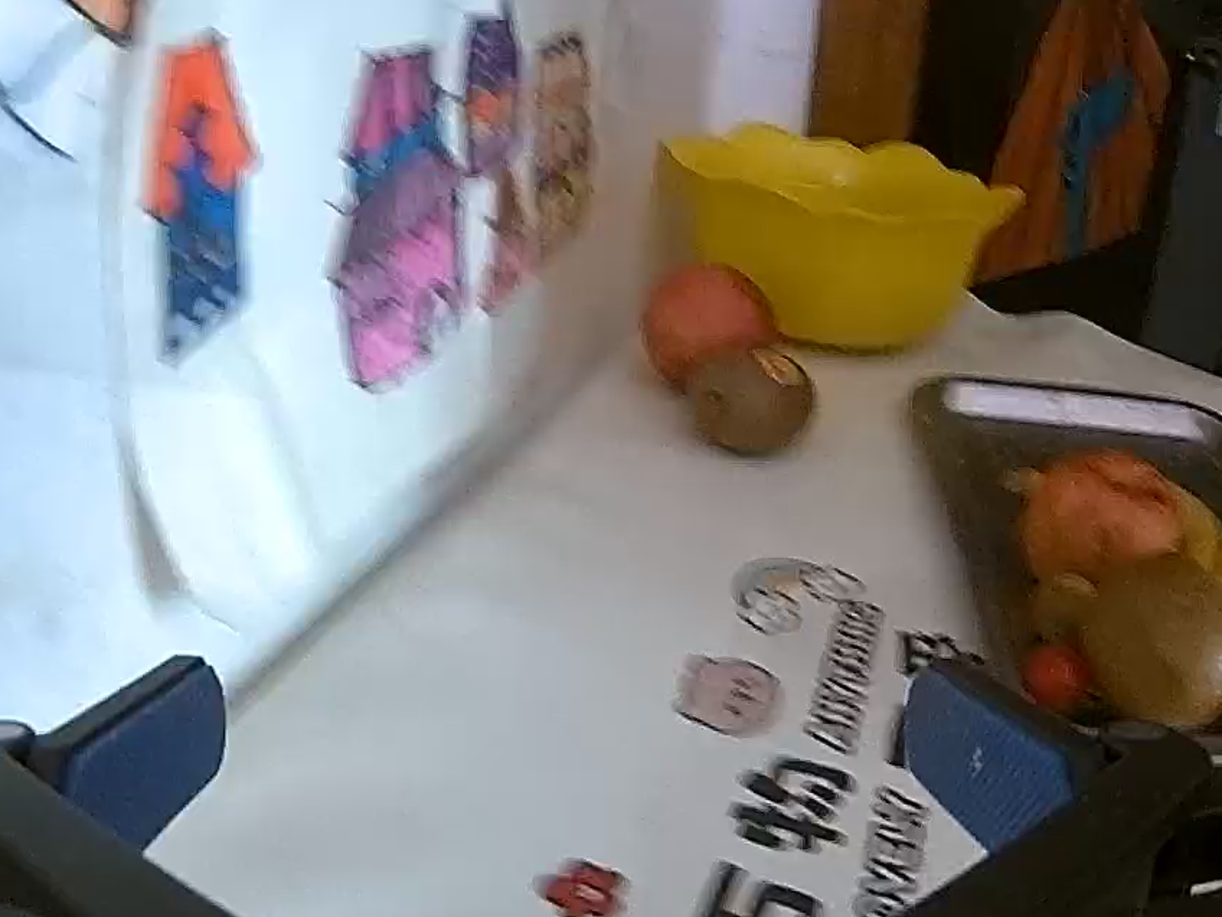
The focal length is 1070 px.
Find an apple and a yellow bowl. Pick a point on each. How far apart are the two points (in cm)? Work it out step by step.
Apple: pixel (711, 319), depth ≈ 52.9 cm
Yellow bowl: pixel (833, 232), depth ≈ 56.3 cm
Difference in the image plane ≈ 8.9 cm
Depth difference = 56.3 − 52.9 = 3.4 cm
Total distance = √(difference in the image plane² + depth difference²) = √(8.9² + 3.4²) = 9.5 cm
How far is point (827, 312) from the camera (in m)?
0.603
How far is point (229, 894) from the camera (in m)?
0.249
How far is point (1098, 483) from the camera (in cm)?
38.7
